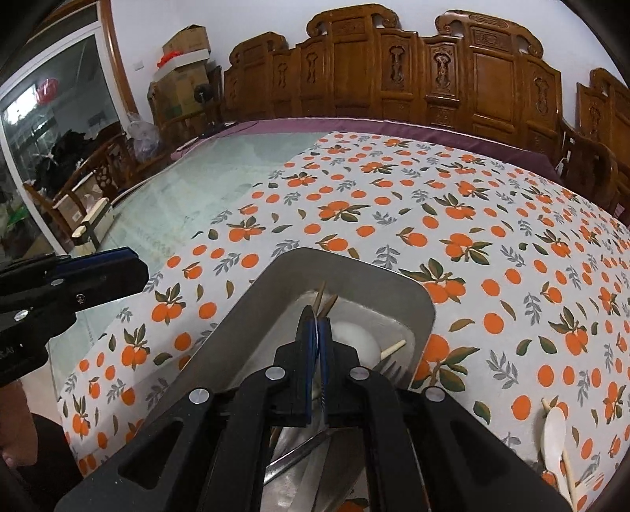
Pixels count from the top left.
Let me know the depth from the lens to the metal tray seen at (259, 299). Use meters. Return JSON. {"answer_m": 0.178}
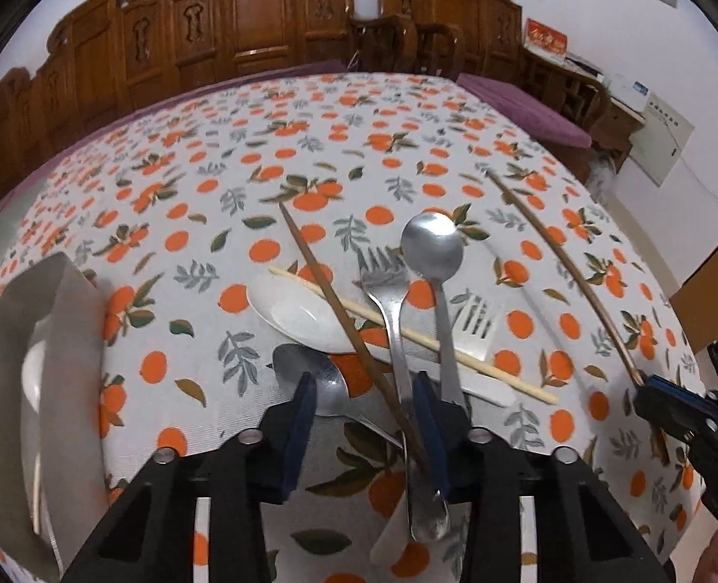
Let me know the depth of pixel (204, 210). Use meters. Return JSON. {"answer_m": 0.218}
